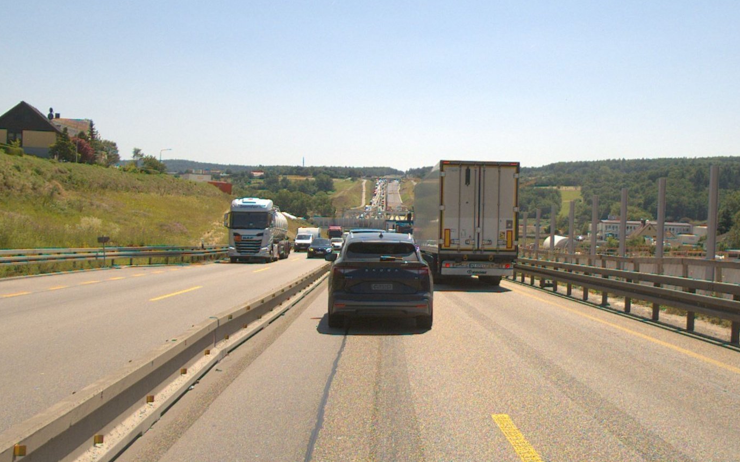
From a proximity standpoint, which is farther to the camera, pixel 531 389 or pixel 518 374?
pixel 518 374

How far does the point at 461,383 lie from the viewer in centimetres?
930

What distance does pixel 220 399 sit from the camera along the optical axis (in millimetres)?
8323

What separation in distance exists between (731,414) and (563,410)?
1.51 metres

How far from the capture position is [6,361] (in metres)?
10.9

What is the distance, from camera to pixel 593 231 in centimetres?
4210

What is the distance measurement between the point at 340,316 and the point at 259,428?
712 cm

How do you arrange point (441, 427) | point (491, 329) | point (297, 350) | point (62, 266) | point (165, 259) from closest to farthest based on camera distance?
point (441, 427) < point (297, 350) < point (491, 329) < point (62, 266) < point (165, 259)

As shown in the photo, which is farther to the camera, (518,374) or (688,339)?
(688,339)

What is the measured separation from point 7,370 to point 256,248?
1647 inches

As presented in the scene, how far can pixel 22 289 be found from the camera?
82.1ft

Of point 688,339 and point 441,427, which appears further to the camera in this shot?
point 688,339

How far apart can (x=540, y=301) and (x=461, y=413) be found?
15338 mm

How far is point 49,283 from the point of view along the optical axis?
92.0ft

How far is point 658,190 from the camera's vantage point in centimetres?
3206

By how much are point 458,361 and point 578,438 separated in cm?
416

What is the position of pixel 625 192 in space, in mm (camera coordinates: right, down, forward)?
(10985, -1592, 37082)

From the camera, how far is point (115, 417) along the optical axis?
6154 mm

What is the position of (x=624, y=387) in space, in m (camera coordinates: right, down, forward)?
(2.72, 1.59, 9.21)

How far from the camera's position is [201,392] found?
8758 millimetres

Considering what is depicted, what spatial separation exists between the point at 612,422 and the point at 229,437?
10.6 feet

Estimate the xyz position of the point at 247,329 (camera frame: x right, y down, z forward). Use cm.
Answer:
(-185, 141, 1312)

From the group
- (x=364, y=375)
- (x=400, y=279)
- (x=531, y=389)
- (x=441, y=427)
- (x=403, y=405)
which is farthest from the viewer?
(x=400, y=279)
